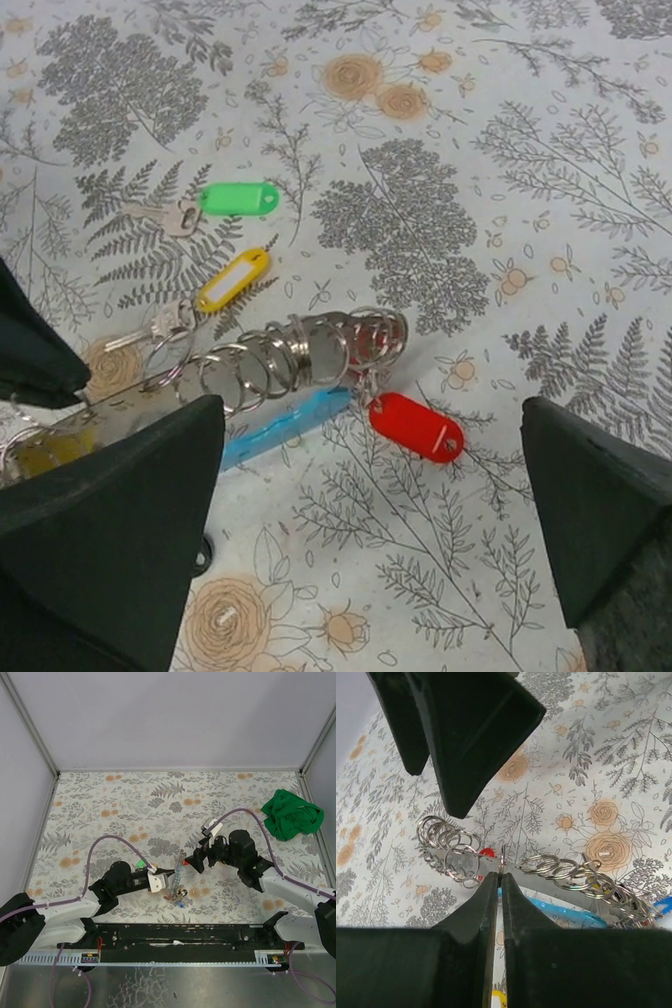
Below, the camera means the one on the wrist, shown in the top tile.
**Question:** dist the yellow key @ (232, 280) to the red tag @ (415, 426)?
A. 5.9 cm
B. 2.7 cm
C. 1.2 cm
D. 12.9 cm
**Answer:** D

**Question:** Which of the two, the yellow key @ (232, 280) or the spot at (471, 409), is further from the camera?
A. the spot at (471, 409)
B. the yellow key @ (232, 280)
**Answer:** B

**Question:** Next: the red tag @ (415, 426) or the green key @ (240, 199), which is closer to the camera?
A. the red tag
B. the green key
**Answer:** A

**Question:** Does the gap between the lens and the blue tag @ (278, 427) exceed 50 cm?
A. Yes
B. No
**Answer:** B

